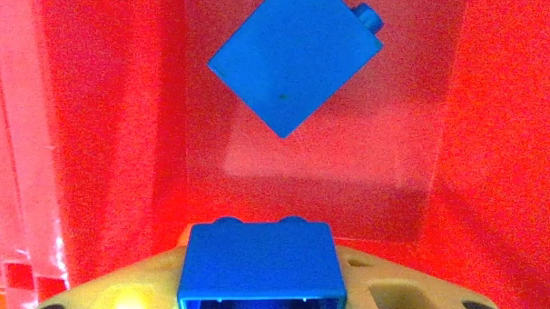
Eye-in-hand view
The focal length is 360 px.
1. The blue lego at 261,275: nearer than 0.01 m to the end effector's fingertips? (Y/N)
N
